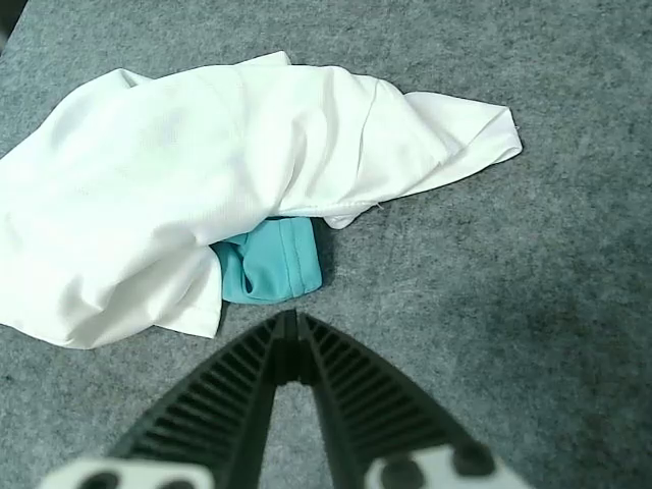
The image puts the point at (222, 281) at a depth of 0.262 metres.
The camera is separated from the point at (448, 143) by 0.247 metres.
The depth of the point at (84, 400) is 0.277 metres.
